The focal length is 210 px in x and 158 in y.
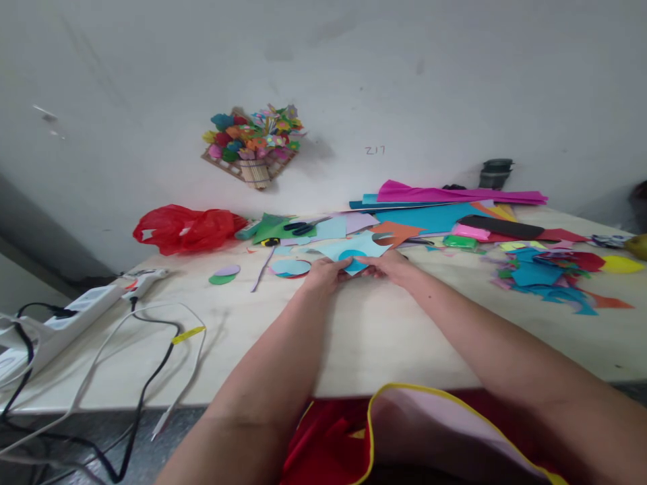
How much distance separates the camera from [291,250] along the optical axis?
0.577 m

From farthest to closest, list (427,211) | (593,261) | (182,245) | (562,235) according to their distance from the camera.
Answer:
(427,211), (182,245), (562,235), (593,261)

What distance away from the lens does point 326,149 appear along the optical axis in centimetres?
67.8

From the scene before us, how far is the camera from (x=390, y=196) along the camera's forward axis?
75.0 cm

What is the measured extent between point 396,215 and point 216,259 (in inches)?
21.92

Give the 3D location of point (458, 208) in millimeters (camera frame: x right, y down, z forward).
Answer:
(428, -144, 650)

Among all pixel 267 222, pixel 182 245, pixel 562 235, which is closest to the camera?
pixel 562 235

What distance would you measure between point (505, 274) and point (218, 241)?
686mm

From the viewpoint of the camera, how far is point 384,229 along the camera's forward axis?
23.60 inches

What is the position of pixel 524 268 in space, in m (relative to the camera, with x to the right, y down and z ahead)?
(0.335, 0.059, 0.338)

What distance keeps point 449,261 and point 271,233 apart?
1.640 feet

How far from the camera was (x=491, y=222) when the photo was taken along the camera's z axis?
51.7 centimetres

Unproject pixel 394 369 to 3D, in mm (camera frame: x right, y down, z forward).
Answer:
(86, 204, 253)

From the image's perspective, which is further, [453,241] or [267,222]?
[267,222]

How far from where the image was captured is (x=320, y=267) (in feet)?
1.237

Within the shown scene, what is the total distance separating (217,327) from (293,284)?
0.510 ft

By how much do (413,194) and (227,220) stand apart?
625 mm

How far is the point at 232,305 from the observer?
1.320 feet

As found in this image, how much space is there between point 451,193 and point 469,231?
11.54 inches

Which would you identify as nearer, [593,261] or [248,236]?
[593,261]

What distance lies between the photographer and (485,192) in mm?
675

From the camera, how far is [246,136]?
0.613 m

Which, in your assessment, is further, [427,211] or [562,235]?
[427,211]
